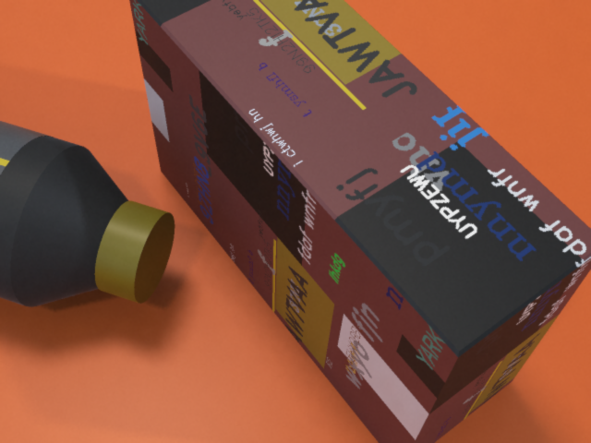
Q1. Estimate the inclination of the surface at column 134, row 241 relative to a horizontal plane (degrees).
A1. 15°

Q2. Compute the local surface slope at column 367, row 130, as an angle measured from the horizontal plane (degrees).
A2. 0°

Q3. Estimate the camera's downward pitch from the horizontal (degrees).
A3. 58°

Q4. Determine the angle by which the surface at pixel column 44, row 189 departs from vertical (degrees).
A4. 57°

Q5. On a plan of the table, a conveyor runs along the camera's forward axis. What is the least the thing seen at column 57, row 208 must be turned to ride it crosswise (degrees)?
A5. 19°

